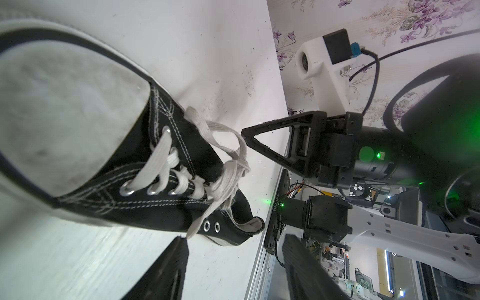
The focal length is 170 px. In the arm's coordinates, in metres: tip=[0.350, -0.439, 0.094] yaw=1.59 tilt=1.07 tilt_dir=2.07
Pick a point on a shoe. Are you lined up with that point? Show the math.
Shoe: pixel (107, 155)
Where the gripper would land, going straight down: (173, 219)
Error right in the image ~ -0.045 m
Error up in the image ~ 0.048 m
Image right, in the arm's axes = (cos(yaw), sin(yaw)) = (cos(1.59), sin(1.59)) = (-0.019, 1.000)
Image up, in the arm's axes = (-sin(yaw), cos(yaw)) = (-1.000, -0.019)
Move = error right * image right + error up * image up = -0.045 * (-0.019, 1.000) + 0.048 * (-1.000, -0.019) = (-0.047, -0.046) m
Goal = tip + move = (0.350, -0.439) + (-0.047, -0.046) = (0.303, -0.485) m
Length of the move = sqrt((-0.047)**2 + (-0.046)**2) = 0.066 m
Lined up (within 0.02 m)? 0.066 >= 0.02, so no
